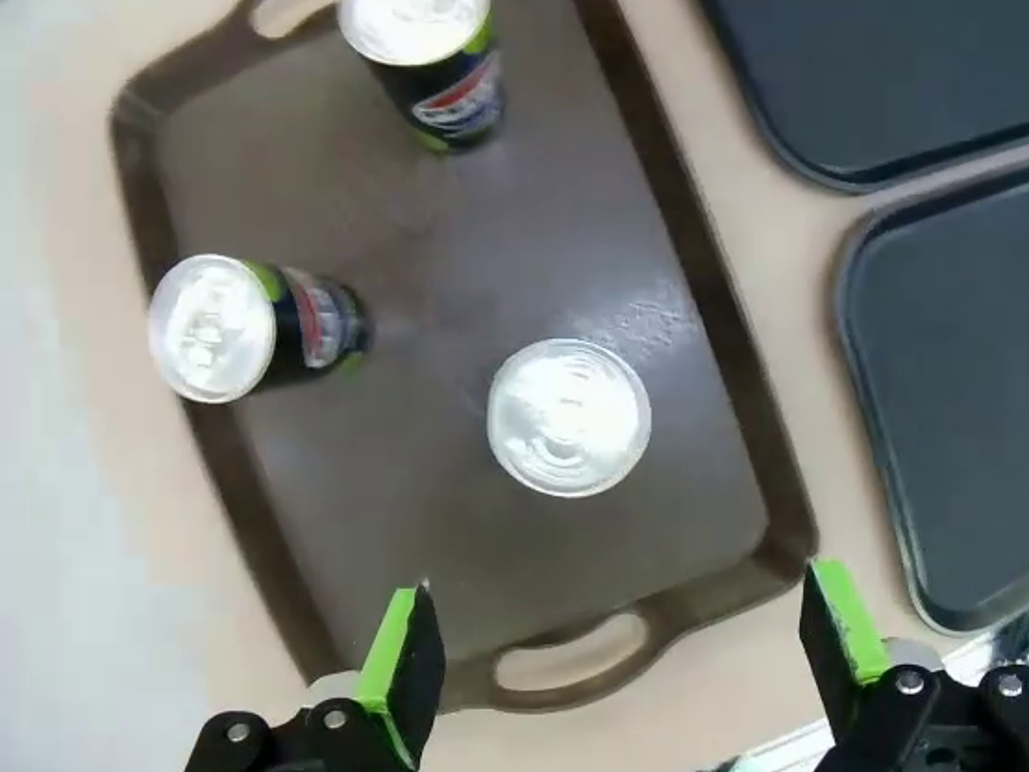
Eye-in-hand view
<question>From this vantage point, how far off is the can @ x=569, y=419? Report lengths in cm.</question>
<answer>21.6 centimetres</answer>
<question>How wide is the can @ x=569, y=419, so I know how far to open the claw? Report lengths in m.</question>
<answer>0.053 metres</answer>
